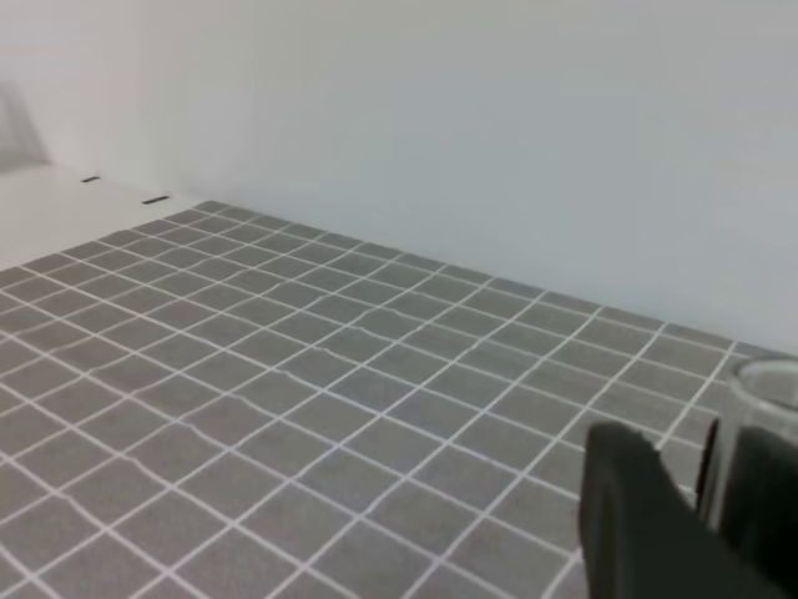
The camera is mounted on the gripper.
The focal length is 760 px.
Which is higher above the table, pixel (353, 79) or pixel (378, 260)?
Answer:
pixel (353, 79)
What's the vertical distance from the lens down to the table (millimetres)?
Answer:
247
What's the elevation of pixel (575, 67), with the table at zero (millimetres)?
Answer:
170
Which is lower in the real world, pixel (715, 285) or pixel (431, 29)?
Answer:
pixel (715, 285)
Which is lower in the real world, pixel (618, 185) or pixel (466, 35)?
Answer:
pixel (618, 185)
